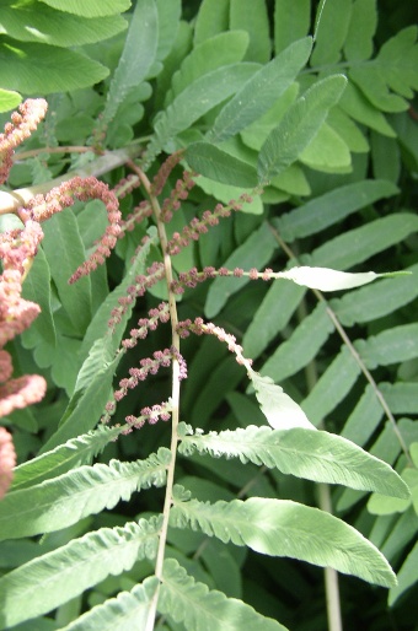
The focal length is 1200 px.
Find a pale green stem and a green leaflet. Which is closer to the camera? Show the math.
Pale green stem: at (350, 349), depth ≈ 40.3 cm
Green leaflet: at (300, 457), depth ≈ 27.6 cm
Depths: 27.6 < 40.3
Closer to the camera: green leaflet
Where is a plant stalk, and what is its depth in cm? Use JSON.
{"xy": [175, 386], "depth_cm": 29.3}
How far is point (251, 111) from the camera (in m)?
0.342
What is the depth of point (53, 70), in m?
0.328
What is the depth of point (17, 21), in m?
0.319
